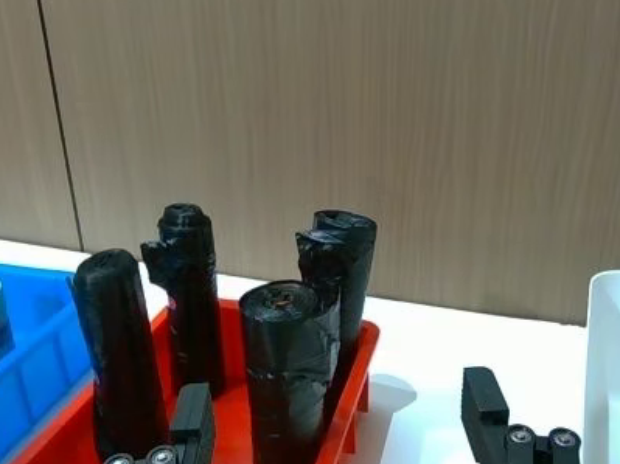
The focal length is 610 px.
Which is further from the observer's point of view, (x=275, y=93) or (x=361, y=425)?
(x=275, y=93)

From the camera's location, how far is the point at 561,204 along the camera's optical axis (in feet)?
1.84

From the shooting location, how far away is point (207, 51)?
0.61 meters

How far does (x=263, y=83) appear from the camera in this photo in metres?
0.61

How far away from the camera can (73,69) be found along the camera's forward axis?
2.206 ft

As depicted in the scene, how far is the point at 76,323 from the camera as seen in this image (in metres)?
0.52

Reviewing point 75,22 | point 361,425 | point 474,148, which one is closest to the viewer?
point 361,425

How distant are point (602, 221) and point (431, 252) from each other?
164mm

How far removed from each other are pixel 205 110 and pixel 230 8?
0.11m

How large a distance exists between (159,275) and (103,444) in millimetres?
121

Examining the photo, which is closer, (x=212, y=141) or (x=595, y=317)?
(x=595, y=317)

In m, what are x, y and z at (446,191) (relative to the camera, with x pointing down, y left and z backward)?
(-0.040, -0.133, -0.593)

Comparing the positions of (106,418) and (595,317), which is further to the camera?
(595,317)

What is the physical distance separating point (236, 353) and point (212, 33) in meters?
0.31

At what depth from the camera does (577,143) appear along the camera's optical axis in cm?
53.6

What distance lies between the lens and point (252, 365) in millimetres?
339

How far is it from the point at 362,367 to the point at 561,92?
29.7cm

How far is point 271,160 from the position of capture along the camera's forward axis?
0.64 m

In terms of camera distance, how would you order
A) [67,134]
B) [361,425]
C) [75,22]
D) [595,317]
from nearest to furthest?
[595,317], [361,425], [75,22], [67,134]

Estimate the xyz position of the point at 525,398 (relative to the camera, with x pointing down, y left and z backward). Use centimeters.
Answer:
(13.8, -18.0, -51.1)

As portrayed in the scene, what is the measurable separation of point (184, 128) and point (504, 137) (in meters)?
0.33

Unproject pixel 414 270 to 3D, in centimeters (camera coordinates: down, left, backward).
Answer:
(4.0, -10.9, -64.0)

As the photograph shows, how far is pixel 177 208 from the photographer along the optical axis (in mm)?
465
